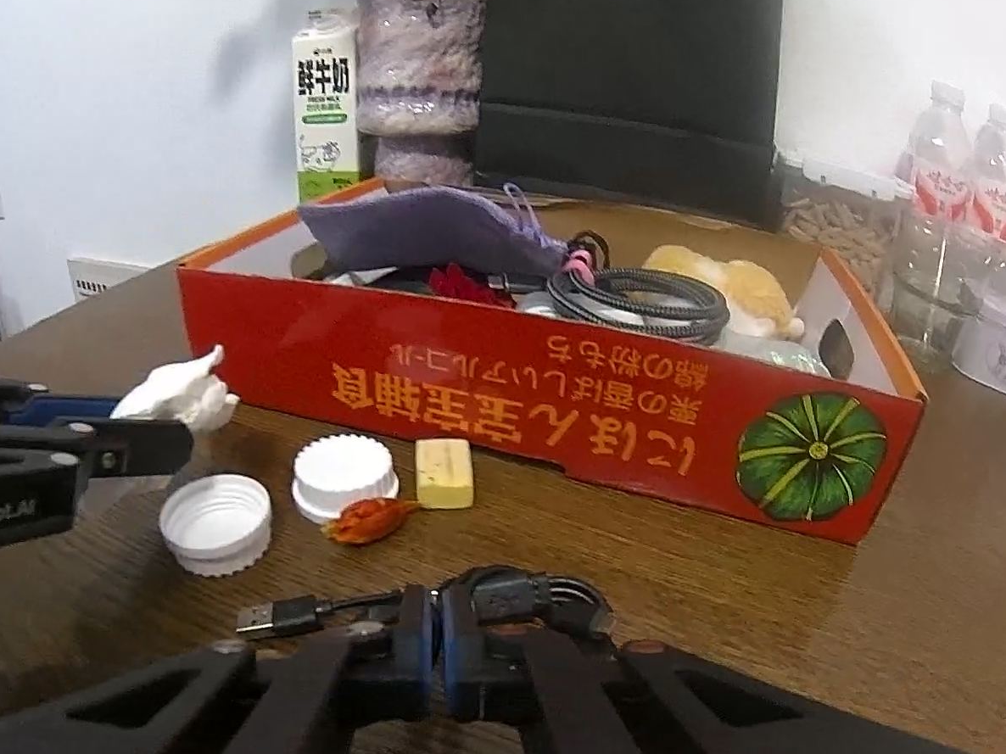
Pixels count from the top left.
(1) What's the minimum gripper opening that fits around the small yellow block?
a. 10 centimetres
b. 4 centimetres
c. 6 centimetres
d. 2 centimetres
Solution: d.
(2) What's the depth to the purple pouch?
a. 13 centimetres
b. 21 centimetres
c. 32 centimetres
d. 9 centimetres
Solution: c.
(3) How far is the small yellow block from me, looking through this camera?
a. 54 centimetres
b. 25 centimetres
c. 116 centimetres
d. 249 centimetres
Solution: b.
